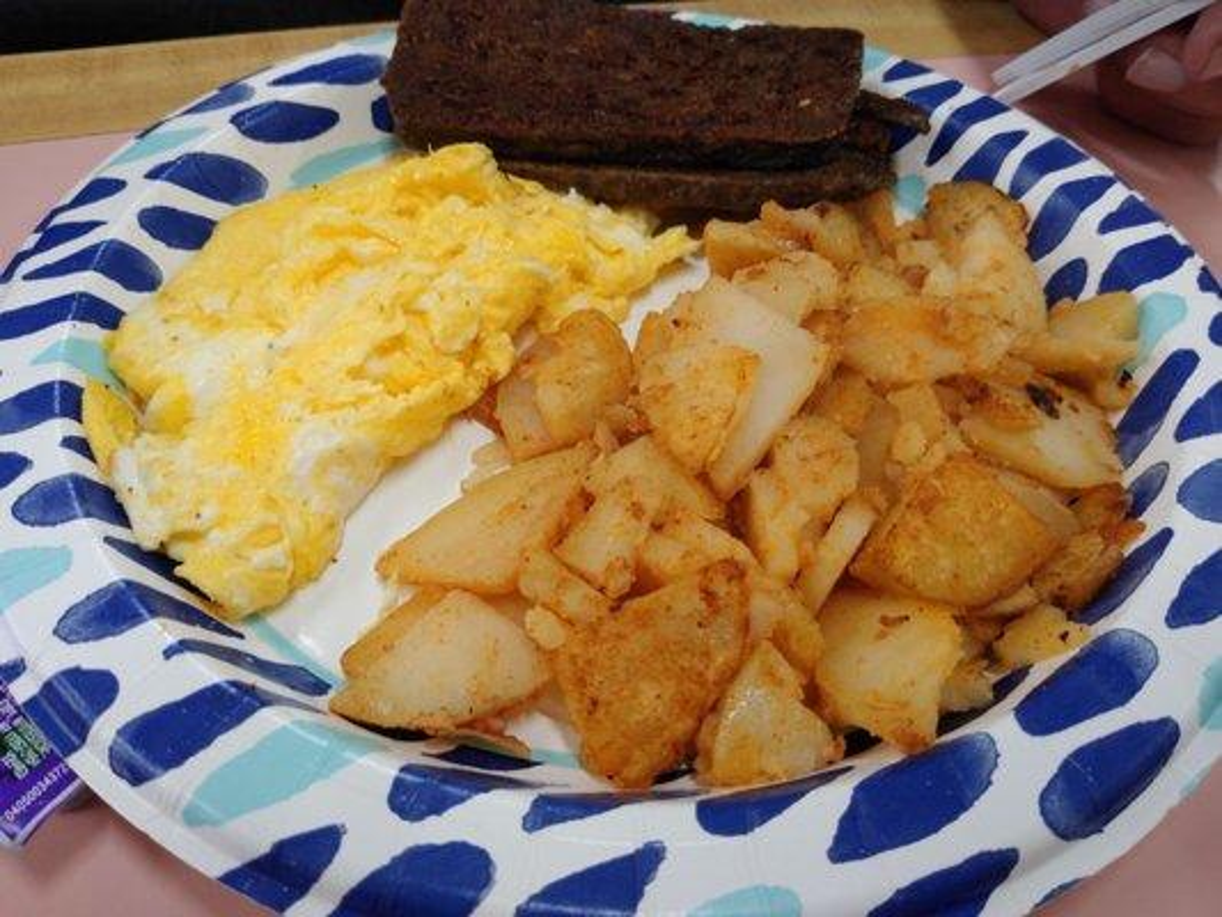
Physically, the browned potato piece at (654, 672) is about 4.2cm in length.
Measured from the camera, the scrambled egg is 35.7cm away.
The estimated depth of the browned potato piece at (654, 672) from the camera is 29.5cm.
